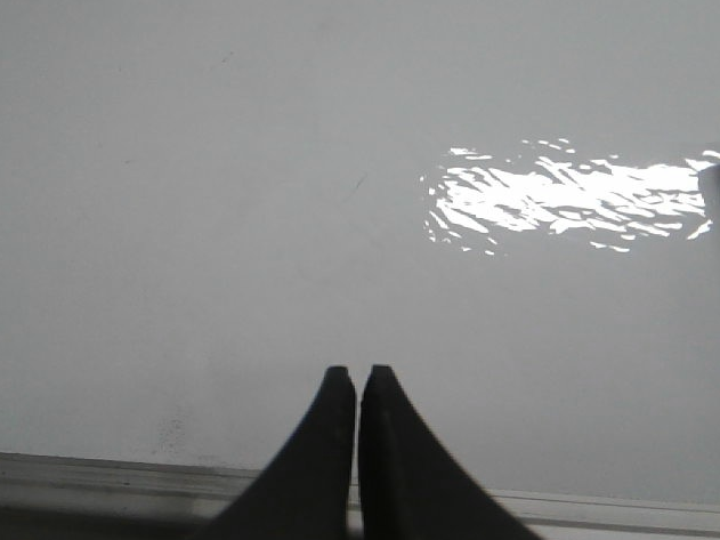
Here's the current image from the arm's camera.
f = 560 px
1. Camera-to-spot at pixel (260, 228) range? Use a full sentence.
From the look of it, the spot at pixel (260, 228) is 26.7cm from the camera.
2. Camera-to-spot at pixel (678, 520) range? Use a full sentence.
From the look of it, the spot at pixel (678, 520) is 21.0cm from the camera.
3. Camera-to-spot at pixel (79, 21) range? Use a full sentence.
From the look of it, the spot at pixel (79, 21) is 32.0cm from the camera.
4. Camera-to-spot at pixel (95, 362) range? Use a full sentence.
From the look of it, the spot at pixel (95, 362) is 25.2cm from the camera.
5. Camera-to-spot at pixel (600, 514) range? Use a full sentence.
From the look of it, the spot at pixel (600, 514) is 21.4cm from the camera.
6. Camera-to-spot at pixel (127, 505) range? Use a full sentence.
From the look of it, the spot at pixel (127, 505) is 22.8cm from the camera.
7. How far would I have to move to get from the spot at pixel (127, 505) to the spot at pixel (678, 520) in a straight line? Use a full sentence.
Measured in 3D, the distance from the spot at pixel (127, 505) to the spot at pixel (678, 520) is 20.9cm.
